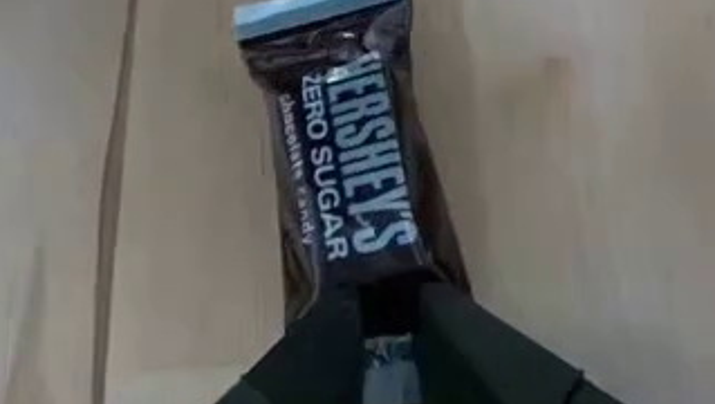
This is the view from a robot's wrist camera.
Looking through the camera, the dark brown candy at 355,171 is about 0.101 metres away.
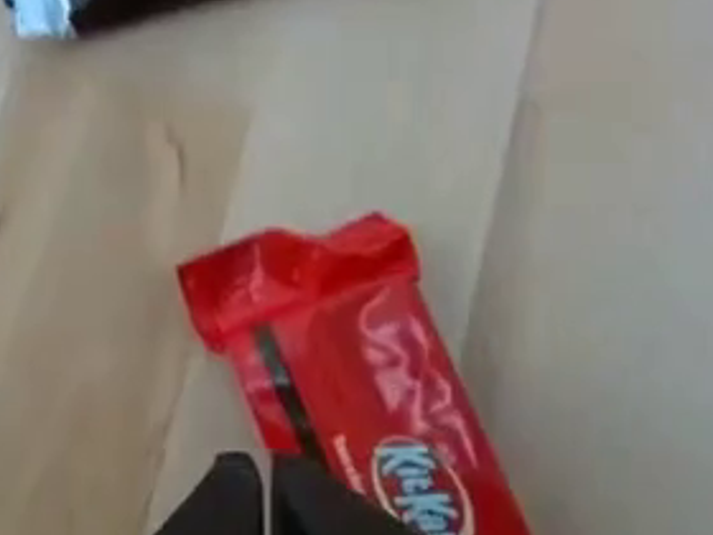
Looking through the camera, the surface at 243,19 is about 0.148 metres away.
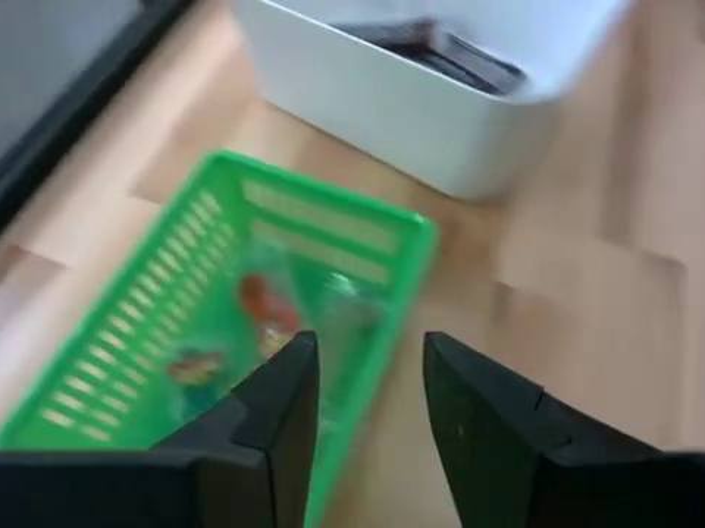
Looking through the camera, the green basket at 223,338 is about 0.225 metres away.
